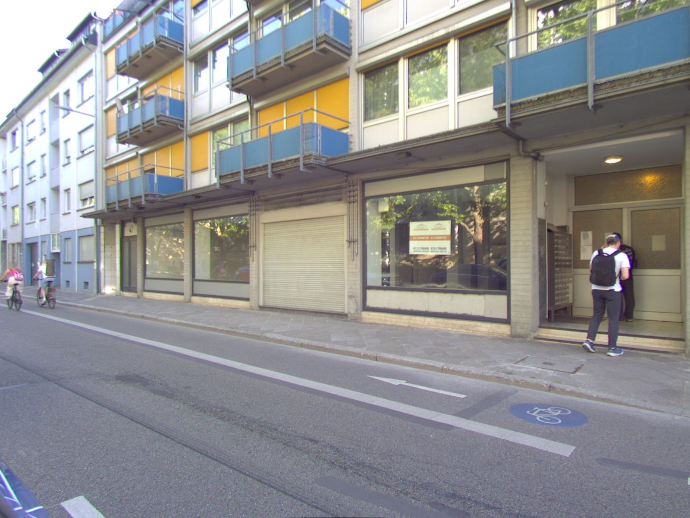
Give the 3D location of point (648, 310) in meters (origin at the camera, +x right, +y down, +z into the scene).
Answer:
(6.12, 1.01, 8.73)

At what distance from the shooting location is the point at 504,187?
908 cm

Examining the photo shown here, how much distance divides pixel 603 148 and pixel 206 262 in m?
13.1

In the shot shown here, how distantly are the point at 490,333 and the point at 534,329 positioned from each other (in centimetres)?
87

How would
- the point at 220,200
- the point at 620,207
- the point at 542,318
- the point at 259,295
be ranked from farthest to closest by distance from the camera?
1. the point at 220,200
2. the point at 259,295
3. the point at 620,207
4. the point at 542,318

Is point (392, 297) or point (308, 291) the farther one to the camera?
point (308, 291)

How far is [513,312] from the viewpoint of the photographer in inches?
317

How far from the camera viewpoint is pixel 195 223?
1579 centimetres

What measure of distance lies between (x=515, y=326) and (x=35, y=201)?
32669mm

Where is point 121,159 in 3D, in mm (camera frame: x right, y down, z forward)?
(-10055, -4330, 19277)

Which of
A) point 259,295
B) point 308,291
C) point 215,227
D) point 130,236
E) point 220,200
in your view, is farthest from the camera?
point 130,236

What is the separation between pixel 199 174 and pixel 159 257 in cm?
546

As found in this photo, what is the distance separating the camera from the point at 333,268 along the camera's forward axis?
11148 mm

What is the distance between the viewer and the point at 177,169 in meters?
15.7

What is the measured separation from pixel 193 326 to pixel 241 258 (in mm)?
11452

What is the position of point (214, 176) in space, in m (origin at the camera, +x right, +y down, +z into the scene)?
(-3.65, -2.23, 11.99)

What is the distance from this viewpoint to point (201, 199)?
14.5 meters

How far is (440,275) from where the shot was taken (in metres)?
20.4

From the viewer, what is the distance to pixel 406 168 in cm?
948

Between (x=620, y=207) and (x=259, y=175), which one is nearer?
(x=620, y=207)

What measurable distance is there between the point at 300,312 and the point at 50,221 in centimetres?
2343

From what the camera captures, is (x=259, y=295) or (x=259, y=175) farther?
(x=259, y=295)

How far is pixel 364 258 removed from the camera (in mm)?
10387
